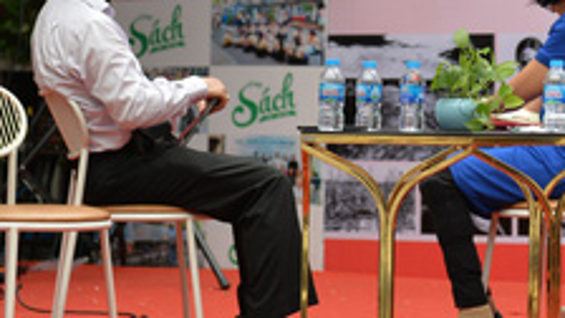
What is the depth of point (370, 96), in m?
7.148
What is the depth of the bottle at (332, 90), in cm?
707.0
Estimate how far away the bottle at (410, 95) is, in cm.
720.0
